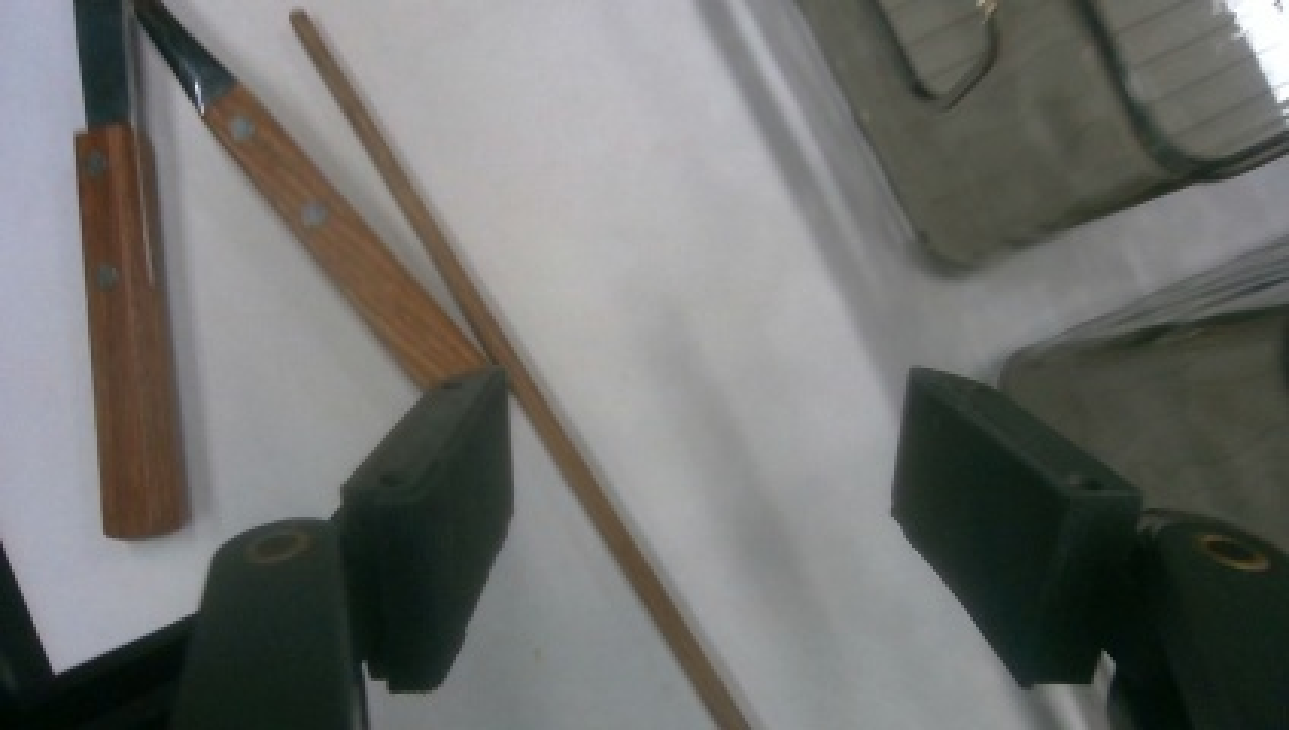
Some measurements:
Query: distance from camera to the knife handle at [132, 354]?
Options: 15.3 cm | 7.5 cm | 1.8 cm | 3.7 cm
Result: 15.3 cm
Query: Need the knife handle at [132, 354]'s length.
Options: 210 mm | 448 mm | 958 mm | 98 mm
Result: 98 mm
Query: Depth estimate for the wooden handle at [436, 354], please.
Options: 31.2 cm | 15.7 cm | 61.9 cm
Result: 15.7 cm
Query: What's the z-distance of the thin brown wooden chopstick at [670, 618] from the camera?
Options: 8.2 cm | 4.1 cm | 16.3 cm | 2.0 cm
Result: 16.3 cm
